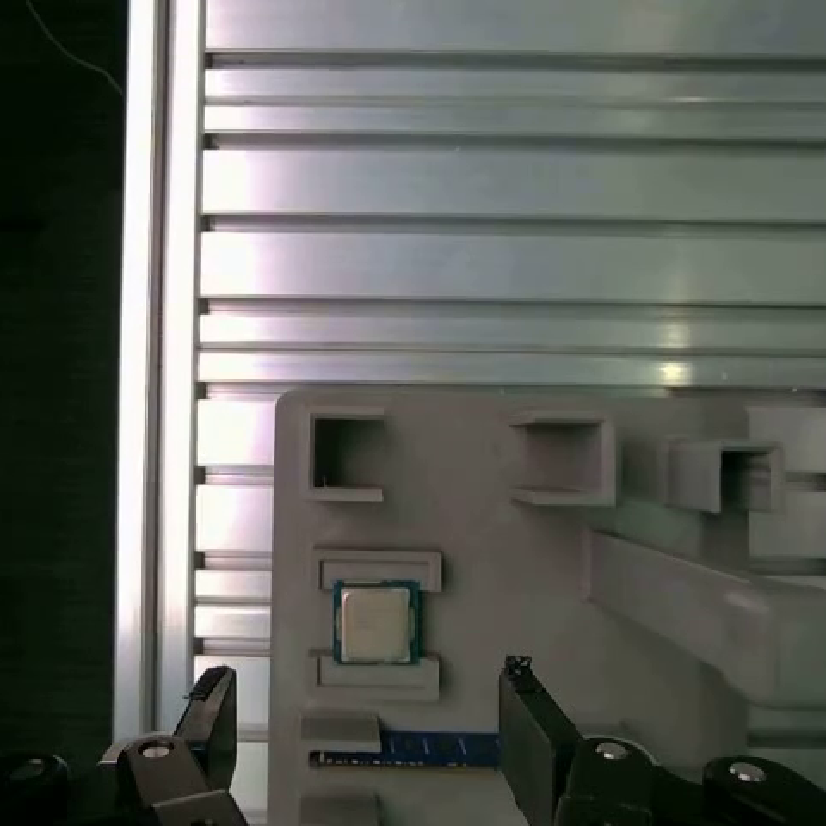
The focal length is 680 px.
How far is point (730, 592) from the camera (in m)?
0.186
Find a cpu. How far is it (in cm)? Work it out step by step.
Position in the image: (376, 622)
Opposite edges: (332, 622), (422, 622)
Apparent span = 422 - 332 = 90 px
Real span ≈ 3.9 cm
Distance = focal length * real span / apparent span = 680 * 3.9 / 90 = 29.5 cm
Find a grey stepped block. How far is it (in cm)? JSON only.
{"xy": [501, 570], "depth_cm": 31.2}
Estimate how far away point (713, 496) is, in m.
0.272
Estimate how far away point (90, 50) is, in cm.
123.3
